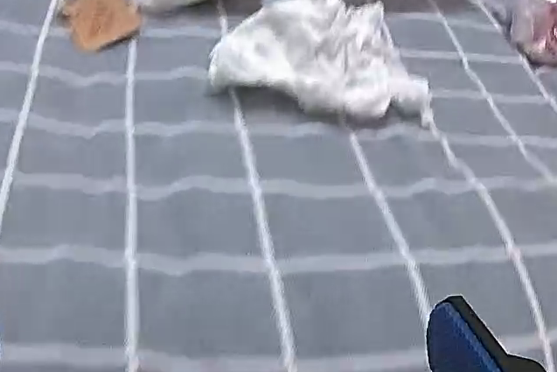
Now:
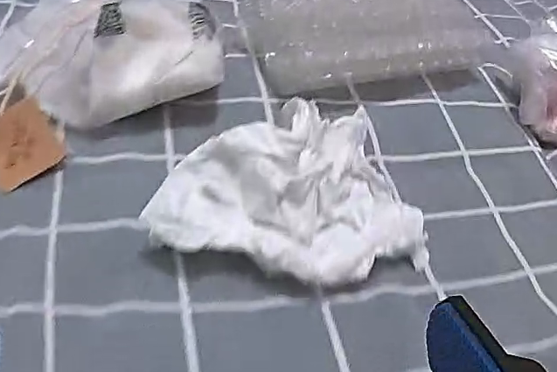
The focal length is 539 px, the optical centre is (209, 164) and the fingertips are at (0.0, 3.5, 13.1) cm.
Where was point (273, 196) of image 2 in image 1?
[311, 48]
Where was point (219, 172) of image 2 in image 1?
[267, 35]
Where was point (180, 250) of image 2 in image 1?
[238, 85]
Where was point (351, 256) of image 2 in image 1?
[372, 94]
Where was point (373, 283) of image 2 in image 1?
[389, 125]
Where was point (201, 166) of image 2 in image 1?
[253, 30]
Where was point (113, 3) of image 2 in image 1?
out of view
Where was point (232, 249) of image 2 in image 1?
[279, 88]
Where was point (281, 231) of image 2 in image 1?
[318, 75]
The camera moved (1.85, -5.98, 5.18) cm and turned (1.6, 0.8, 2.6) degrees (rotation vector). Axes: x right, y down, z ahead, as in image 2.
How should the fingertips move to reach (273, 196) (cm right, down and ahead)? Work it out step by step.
Same point in image 1: (311, 48)
Lens distortion: small
With the camera's turn undone = (311, 48) rotated by (-1.6, -0.8, -2.6) degrees = (298, 60)
Disparity in y = 60 - 196 = -136 px
Pixels from centre = 60 - 164 = -104 px
Depth = (focal length * move down - pixels from centre * move ahead) / disparity = (539 * (-5.98) - (-104) * 5.18) / (-136) = (-3223.22 - (-538.72)) / (-136) = -2684.5 / (-136) = 19.7 cm
Right of the camera = (x - centre x) * depth / focal length = (273 - 209) * 19.7 / 539 = 2.3 cm
Down from the camera = (y - centre y) * depth / focal length = (196 - 164) * 19.7 / 539 = 1.2 cm
From the fingertips = (right, down, depth) - fingertips = (2.3, 1.2, 19.7) - (0.0, 3.5, 13.1) = (2.3, -2.3, 6.6) cm
Between the fingers? no
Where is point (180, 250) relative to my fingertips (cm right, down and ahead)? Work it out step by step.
Same point in image 1: (238, 85)
Lens distortion: small
With the camera's turn undone = (238, 85) rotated by (-1.6, -0.8, -2.6) degrees = (227, 99)
Disparity in y = 99 - 250 = -151 px
Pixels from centre = 99 - 164 = -65 px
Depth = (focal length * move down - pixels from centre * move ahead) / disparity = (539 * (-5.98) - (-65) * 5.18) / (-151) = (-3223.22 - (-336.7)) / (-151) = -2886.52 / (-151) = 19.1 cm
Right of the camera = (x - centre x) * depth / focal length = (180 - 209) * 19.1 / 539 = -1.0 cm
Down from the camera = (y - centre y) * depth / focal length = (250 - 164) * 19.1 / 539 = 3.0 cm
From the fingertips = (right, down, depth) - fingertips = (-1.0, 3.0, 19.1) - (0.0, 3.5, 13.1) = (-1.0, -0.5, 6.0) cm
Between the fingers? no
